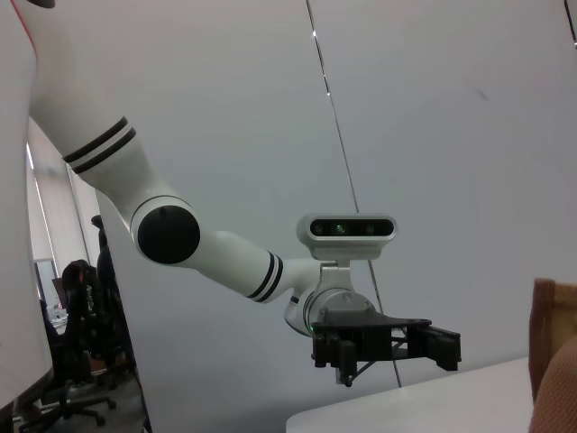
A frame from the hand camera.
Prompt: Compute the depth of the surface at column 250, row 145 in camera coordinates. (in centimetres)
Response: 92.8 centimetres

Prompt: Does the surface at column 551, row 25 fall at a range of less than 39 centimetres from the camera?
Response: Nope

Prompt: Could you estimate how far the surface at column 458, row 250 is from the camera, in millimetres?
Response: 933 millimetres

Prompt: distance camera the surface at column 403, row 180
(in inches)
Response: 36.8 inches

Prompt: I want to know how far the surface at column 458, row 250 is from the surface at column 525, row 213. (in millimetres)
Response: 129 millimetres

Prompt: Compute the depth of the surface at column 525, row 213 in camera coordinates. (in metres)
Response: 0.935 metres

